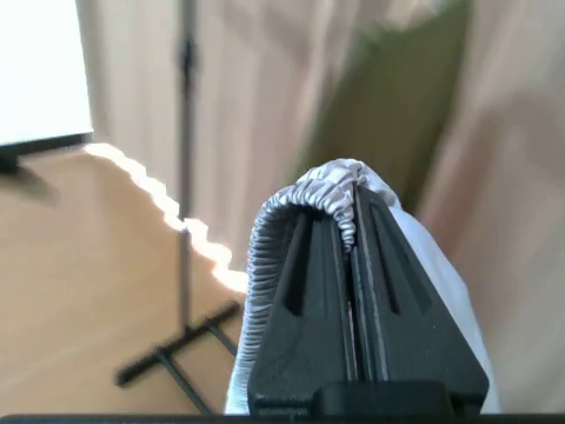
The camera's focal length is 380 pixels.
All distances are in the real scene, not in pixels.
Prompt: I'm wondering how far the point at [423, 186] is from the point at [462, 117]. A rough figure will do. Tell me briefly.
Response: Around 15 cm, point to point.

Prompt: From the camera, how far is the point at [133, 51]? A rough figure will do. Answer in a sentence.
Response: The camera is 120 cm from the point at [133, 51].

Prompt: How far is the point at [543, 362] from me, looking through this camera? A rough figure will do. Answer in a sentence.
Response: I'd estimate 66 cm.

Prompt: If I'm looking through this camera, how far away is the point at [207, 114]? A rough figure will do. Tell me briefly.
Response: Estimated at 106 cm.

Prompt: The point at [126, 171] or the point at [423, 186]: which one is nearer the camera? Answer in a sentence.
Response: The point at [423, 186] sits closer.

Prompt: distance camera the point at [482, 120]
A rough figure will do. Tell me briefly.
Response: 59 cm.

